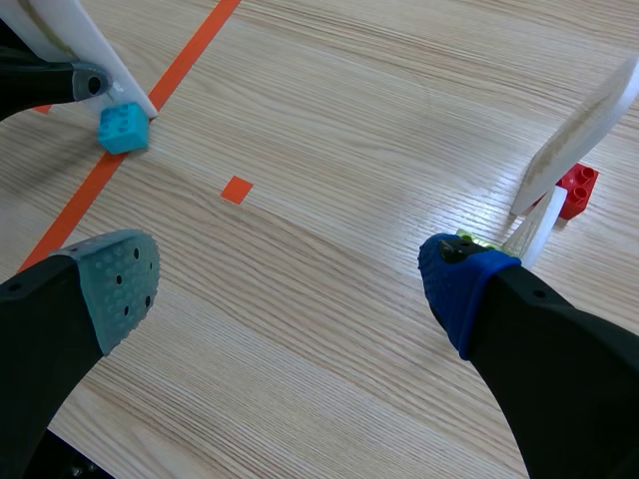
Comparing point <337, 446> with point <243, 212>, the nearer to the camera is point <337, 446>.
Comparing point <261, 225> with point <544, 362>, the nearer to the camera is point <544, 362>.
Comparing point <227, 155> with point <425, 457>, the nearer to the camera is point <425, 457>.
